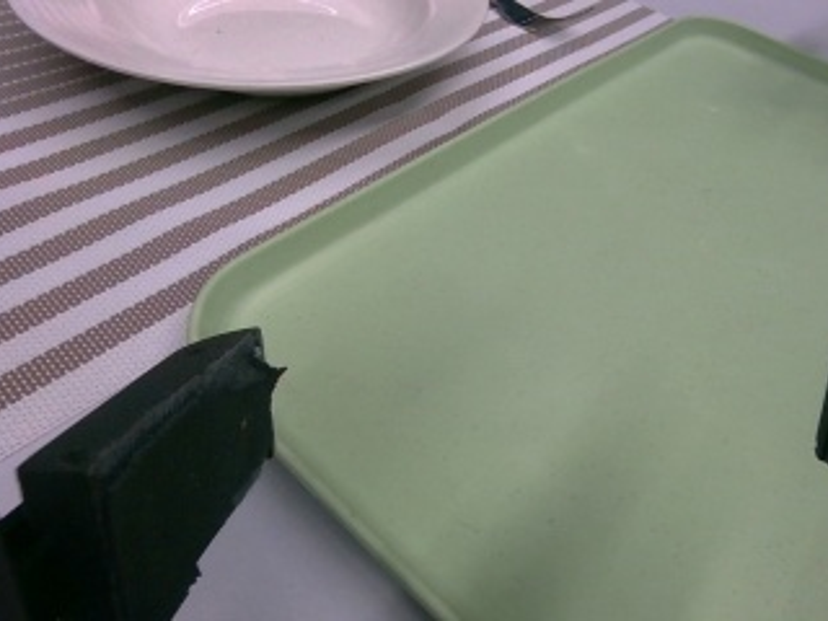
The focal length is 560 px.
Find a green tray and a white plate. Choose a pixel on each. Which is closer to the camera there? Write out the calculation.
Green tray: pixel (552, 316), depth ≈ 19.8 cm
White plate: pixel (249, 45), depth ≈ 27.9 cm
Depths: 19.8 < 27.9
Closer: green tray
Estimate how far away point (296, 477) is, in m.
0.14
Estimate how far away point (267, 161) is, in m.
0.23
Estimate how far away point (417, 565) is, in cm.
14.0
